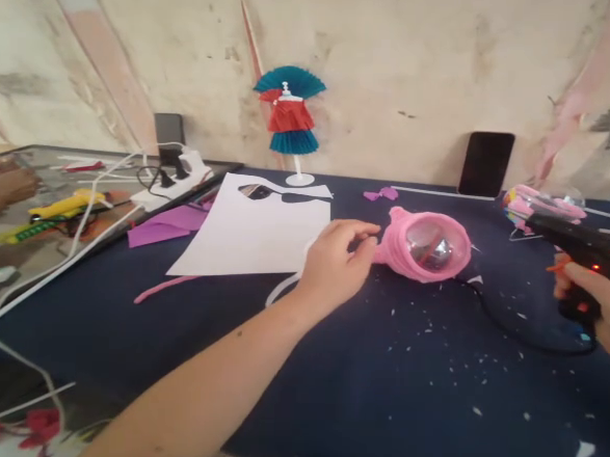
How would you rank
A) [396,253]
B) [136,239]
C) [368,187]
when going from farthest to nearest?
[368,187], [136,239], [396,253]

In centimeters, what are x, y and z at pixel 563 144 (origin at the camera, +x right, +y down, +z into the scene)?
(43.0, -18.3, 47.2)

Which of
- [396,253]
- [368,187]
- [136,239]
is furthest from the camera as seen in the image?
[368,187]

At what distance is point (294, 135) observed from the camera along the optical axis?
592mm

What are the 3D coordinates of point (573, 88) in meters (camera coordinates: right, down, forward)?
(0.396, -0.272, 0.403)

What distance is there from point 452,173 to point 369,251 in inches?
14.97

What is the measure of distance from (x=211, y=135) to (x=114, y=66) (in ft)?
0.900

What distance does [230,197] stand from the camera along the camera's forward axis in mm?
632

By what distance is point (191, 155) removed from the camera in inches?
27.81

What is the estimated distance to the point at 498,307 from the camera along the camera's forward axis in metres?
0.368

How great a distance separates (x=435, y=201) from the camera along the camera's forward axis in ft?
1.861

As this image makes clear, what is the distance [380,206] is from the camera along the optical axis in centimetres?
58.1

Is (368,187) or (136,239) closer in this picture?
(136,239)

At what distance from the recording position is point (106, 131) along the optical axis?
91.6 centimetres

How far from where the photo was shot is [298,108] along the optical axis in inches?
21.65

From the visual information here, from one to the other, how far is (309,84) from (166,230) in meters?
0.415

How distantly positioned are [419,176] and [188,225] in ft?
1.476

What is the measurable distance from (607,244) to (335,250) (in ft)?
0.748

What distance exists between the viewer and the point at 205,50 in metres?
0.593

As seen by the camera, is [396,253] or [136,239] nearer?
[396,253]

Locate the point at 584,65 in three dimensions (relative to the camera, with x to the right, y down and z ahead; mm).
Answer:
(390, -300, 373)

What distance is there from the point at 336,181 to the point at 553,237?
46.4 centimetres
